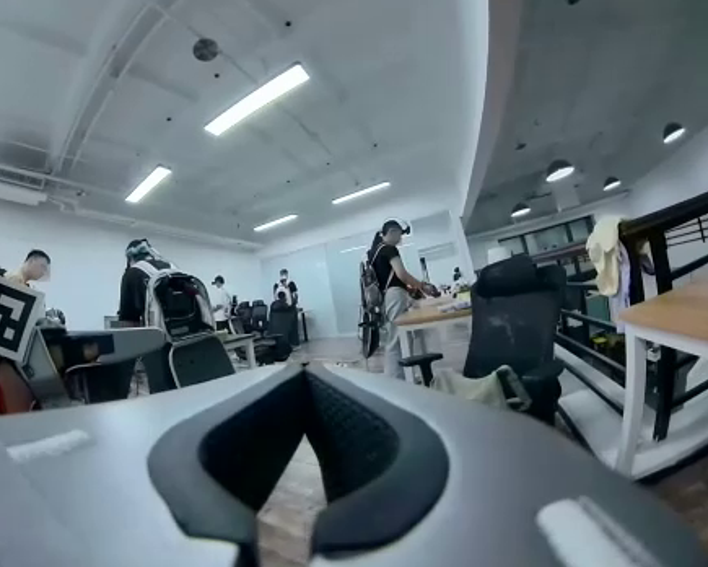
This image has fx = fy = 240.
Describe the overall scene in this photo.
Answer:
This is a wide-angle view of a bright indoor workspace with a white ceiling and long light fixtures. Several people are around the room, some wearing backpacks, among desks and dark chairs. Dark gripper fingers fill the lower middle of the view, and a dark railing runs along the right side.
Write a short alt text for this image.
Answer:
Wide-angle gripper view of a bright workspace with people, desks, and chairs.
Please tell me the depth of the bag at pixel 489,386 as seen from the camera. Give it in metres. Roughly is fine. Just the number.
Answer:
0.8
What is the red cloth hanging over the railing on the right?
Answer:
The cloth there is pale yellow, not red.
